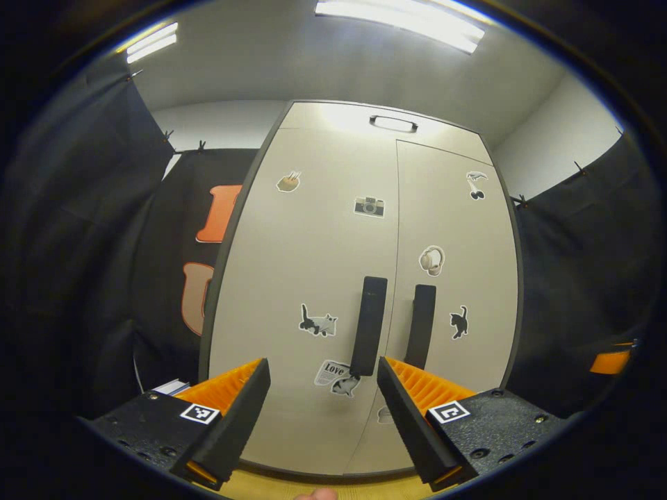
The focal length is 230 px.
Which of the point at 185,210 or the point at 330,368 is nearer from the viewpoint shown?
the point at 330,368

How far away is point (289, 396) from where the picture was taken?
24.2 cm

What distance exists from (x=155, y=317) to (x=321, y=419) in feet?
2.458

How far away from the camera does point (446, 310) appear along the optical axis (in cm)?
29.2

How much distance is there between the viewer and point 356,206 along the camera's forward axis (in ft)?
1.109

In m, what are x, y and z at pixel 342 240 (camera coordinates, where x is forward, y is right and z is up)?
(0.318, 0.014, 0.015)

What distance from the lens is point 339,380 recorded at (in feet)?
0.832

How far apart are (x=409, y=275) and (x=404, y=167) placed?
0.228m

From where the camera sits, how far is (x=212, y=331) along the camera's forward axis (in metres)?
0.266

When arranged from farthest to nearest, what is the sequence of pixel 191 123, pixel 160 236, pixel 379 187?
1. pixel 191 123
2. pixel 160 236
3. pixel 379 187

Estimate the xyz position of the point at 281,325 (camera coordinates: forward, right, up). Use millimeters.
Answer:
(275, -68, -114)

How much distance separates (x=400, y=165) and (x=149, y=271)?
91.1cm

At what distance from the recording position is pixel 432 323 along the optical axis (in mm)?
258

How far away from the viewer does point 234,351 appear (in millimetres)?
259

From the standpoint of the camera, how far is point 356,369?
23.4 centimetres

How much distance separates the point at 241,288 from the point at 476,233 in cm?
39.0

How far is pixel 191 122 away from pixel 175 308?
4.329 ft

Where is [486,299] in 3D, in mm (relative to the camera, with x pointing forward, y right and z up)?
(287, 245, -89)

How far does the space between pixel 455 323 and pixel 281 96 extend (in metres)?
1.936

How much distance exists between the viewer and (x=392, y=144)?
0.397 metres

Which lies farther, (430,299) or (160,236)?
(160,236)

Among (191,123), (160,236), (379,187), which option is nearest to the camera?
(379,187)

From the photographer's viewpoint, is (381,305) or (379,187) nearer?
(381,305)
